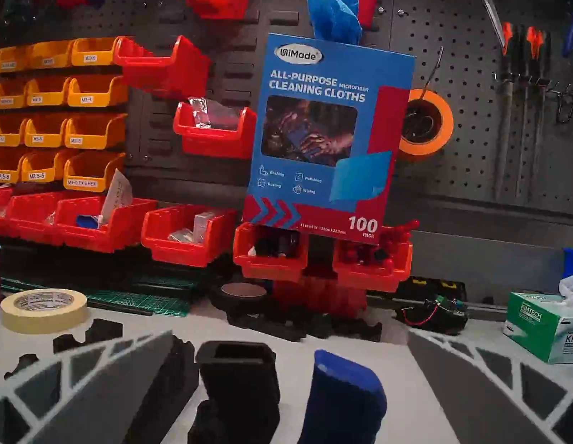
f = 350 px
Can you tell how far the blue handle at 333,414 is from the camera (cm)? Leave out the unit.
12.1
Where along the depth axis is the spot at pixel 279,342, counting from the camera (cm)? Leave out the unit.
46.6
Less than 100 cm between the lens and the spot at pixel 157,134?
yep
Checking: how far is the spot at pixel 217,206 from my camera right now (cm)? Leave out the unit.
68.6
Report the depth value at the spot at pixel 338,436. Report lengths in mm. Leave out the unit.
122
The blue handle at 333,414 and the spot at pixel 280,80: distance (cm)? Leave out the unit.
38.9
